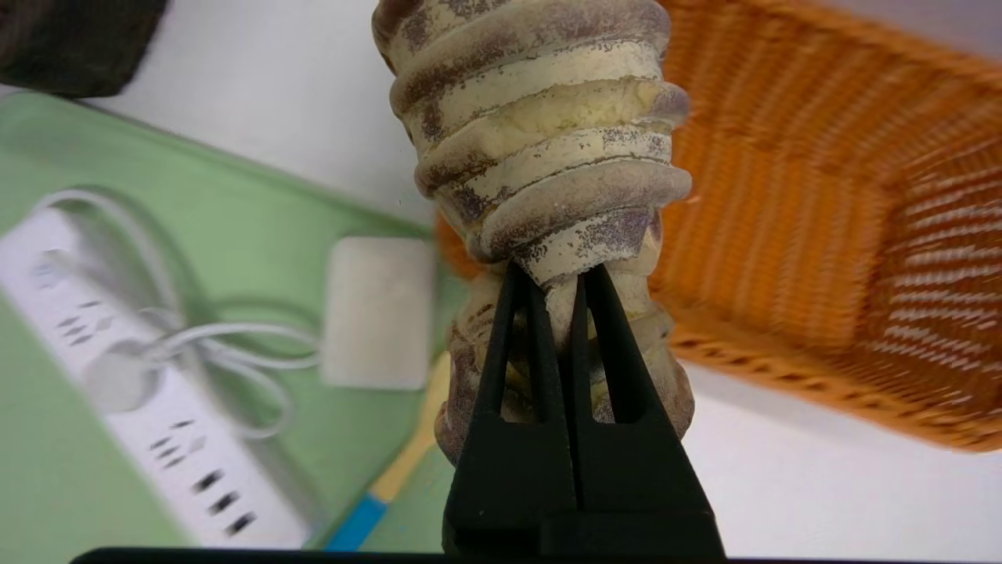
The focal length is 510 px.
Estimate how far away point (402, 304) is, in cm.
28.5
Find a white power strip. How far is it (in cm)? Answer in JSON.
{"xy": [102, 344], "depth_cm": 27.1}
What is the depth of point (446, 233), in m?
0.236
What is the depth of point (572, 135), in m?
0.094
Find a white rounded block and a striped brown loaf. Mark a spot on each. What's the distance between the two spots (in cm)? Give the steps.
White rounded block: at (380, 314), depth ~ 28.4 cm
Striped brown loaf: at (540, 150), depth ~ 9.4 cm
Difference across the image ~ 8.7 cm
Depth difference = 28.4 - 9.4 = 19.0 cm
Straight-line distance = sqrt(difference across the image**2 + depth difference**2) = sqrt(8.7**2 + 19.0**2) = 20.9 cm
